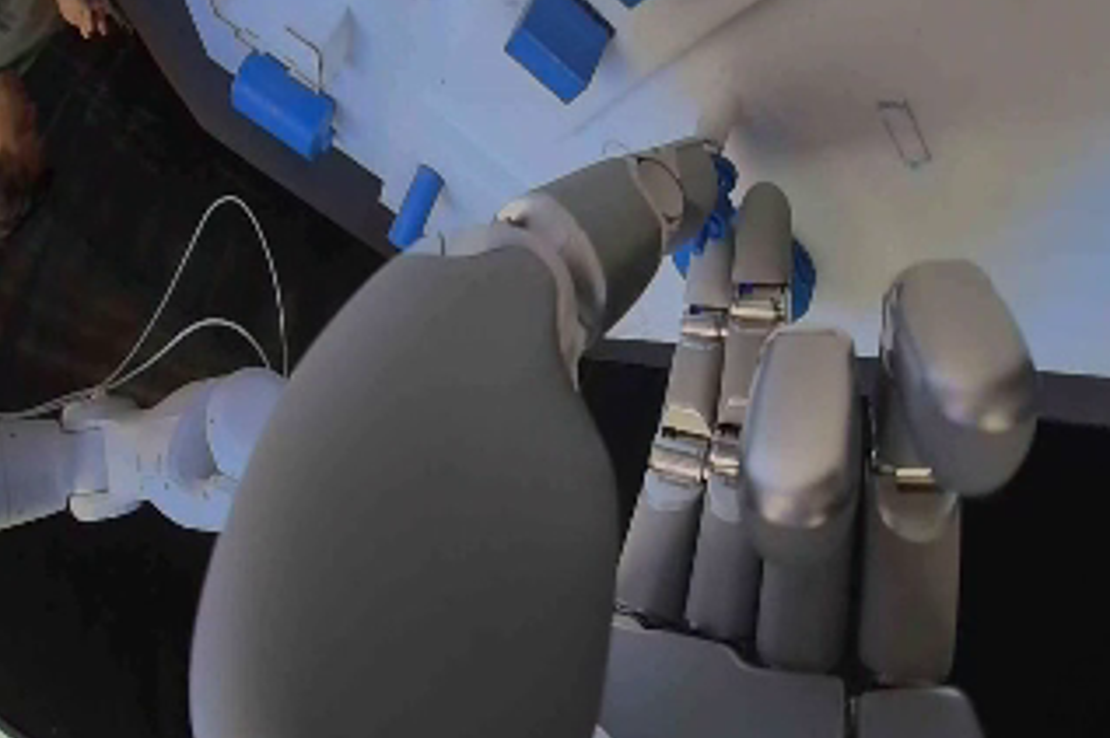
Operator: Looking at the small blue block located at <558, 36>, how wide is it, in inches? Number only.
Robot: 0.8
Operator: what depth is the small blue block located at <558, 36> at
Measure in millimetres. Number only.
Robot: 107
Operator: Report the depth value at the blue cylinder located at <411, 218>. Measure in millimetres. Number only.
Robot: 244
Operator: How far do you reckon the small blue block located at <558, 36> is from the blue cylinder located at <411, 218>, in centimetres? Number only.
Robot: 16.3
